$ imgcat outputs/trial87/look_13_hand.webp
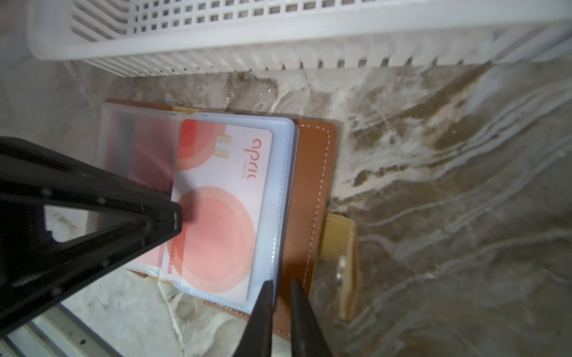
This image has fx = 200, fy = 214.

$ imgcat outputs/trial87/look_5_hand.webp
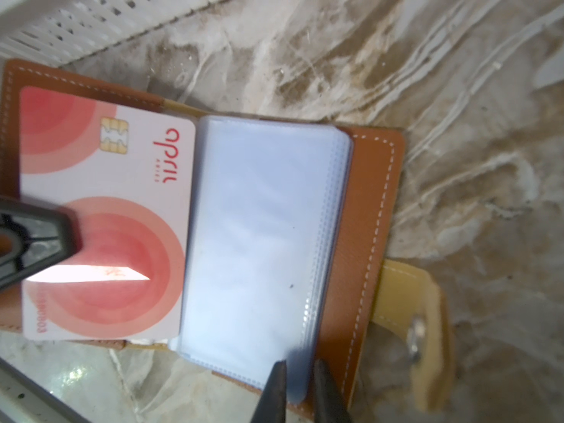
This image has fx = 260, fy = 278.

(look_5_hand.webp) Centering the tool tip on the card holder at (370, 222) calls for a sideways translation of 0.025 m right.
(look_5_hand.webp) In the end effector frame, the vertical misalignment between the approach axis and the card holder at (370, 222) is 0.049 m up.
